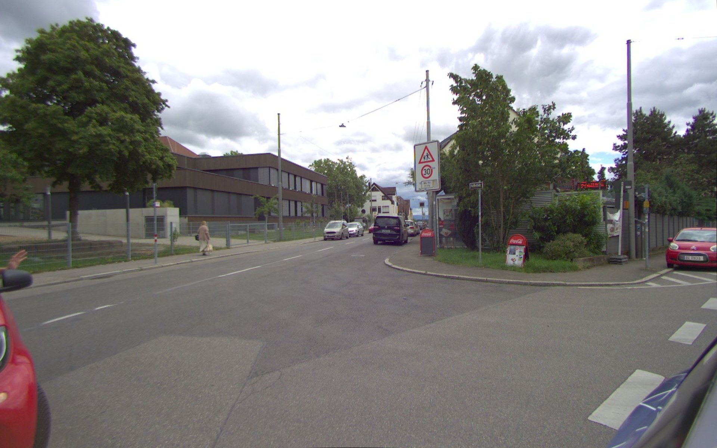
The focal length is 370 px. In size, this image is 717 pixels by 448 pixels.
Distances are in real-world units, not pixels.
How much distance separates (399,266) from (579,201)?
7.28 m

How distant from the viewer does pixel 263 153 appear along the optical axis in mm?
47885

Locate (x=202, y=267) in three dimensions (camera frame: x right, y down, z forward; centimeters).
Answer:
(-501, 153, 1229)

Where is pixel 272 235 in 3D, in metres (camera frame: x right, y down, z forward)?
(-7.42, 1.38, 33.90)

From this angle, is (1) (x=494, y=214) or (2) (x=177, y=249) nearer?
(1) (x=494, y=214)

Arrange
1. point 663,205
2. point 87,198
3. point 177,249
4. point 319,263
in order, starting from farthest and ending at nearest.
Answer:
point 87,198
point 663,205
point 177,249
point 319,263

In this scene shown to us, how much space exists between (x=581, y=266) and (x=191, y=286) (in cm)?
1170

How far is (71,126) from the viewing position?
14.7 meters

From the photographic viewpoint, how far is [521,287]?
8945 mm

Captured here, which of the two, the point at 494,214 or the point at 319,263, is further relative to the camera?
the point at 494,214

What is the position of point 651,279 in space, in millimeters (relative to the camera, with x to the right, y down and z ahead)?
(8313, 1602, 10364)

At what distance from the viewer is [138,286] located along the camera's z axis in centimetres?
873

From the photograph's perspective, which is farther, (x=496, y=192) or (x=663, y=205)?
(x=663, y=205)

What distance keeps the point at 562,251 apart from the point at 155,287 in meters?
12.5

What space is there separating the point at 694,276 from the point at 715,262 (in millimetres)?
2769

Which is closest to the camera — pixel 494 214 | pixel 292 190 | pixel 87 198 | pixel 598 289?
pixel 598 289

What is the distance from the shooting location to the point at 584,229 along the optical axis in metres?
14.1

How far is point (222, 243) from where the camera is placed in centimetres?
2552

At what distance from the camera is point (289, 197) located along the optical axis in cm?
5430

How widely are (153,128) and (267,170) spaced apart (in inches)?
1207

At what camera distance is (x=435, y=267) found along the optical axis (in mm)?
11769

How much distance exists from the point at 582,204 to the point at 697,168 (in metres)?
32.9

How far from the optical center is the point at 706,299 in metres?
7.40
